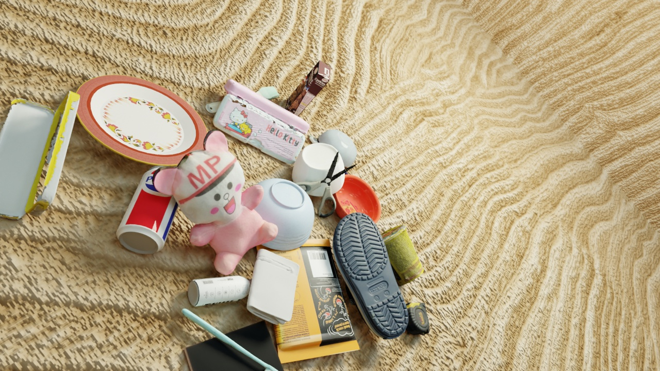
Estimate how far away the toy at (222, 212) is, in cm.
76.2
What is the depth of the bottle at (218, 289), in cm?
76.4
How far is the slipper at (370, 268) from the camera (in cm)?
93.2
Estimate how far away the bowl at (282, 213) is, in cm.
88.5
